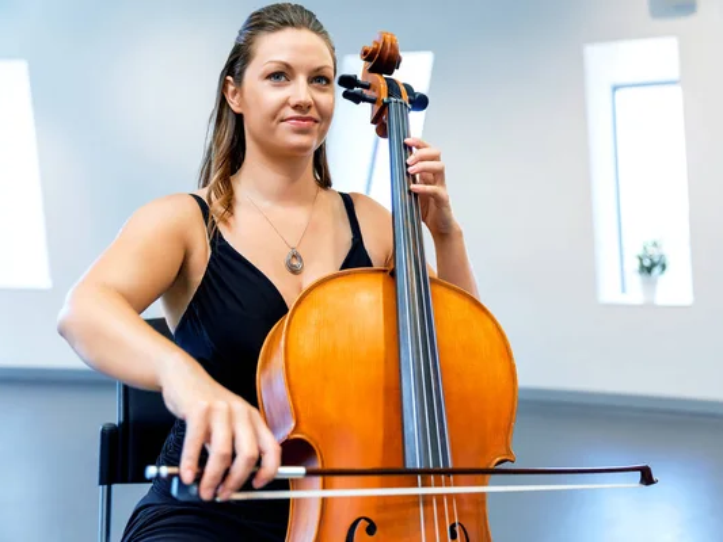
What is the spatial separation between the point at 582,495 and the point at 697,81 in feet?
9.17

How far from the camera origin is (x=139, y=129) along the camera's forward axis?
20.1ft

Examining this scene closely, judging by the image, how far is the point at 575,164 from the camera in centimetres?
512

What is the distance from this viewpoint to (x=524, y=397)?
5397mm

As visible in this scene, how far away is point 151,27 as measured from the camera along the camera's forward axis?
6.12 metres

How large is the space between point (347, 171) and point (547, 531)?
368 cm

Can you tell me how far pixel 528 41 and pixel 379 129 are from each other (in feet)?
13.8

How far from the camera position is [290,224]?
4.37ft

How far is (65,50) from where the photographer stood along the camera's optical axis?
6.20 m

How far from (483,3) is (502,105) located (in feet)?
2.33

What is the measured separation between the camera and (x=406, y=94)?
137 centimetres

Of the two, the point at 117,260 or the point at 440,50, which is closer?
the point at 117,260

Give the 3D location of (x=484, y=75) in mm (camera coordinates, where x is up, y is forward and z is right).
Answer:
(1334, 5356, 840)

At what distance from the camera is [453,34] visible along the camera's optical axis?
17.7ft

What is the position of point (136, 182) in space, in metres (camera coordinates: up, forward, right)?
(0.69, 6.14, -1.74)

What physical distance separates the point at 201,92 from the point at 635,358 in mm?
3675

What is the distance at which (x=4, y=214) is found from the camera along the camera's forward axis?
6512 mm

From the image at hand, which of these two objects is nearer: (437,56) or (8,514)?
(8,514)

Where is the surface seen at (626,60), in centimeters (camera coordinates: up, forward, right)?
(136, 506, 171)

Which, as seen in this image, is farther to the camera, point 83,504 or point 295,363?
point 83,504

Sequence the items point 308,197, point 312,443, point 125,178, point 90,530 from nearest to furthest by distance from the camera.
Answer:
point 312,443 → point 308,197 → point 90,530 → point 125,178

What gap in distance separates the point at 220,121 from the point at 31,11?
5.65 metres

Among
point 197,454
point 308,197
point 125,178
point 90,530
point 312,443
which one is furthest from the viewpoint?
point 125,178
